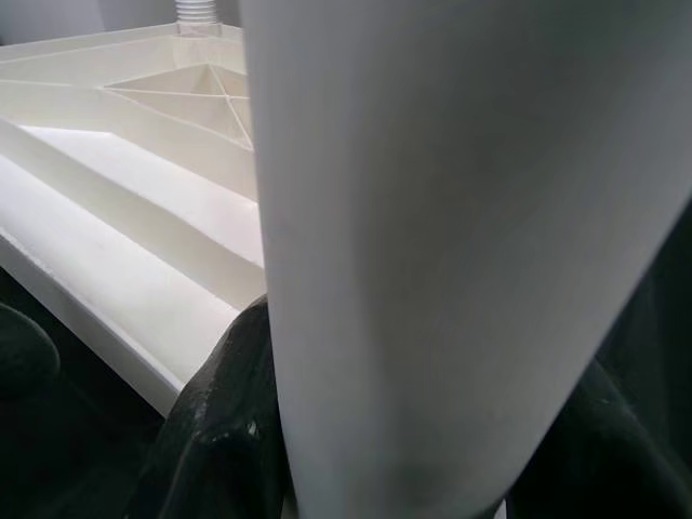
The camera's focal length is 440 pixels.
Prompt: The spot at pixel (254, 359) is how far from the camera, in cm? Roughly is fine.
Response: 6

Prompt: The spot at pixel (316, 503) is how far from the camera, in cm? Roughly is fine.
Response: 6

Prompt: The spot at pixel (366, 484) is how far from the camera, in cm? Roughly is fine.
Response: 6

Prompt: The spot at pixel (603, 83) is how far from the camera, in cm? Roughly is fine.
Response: 4

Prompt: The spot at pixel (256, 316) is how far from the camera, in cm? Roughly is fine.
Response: 7

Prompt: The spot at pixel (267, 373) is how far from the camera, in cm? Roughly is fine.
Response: 6

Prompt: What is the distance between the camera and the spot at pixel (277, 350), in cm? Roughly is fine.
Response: 6

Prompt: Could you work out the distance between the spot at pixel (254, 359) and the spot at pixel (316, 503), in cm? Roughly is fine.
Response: 2

